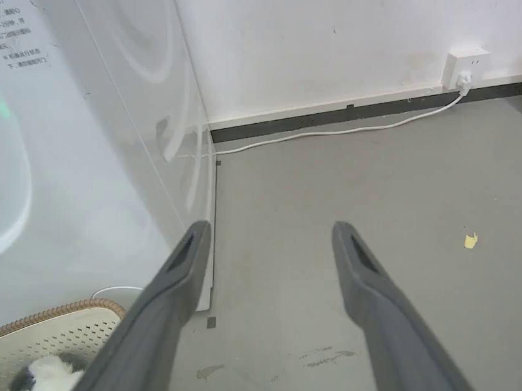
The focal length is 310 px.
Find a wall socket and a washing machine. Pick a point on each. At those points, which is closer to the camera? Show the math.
Wall socket: pixel (468, 59), depth: about 75.7 cm
Washing machine: pixel (39, 169), depth: about 28.6 cm
Depths: 28.6 < 75.7
Answer: washing machine
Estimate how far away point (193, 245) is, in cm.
9.6
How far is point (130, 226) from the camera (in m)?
0.353
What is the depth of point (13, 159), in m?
0.297
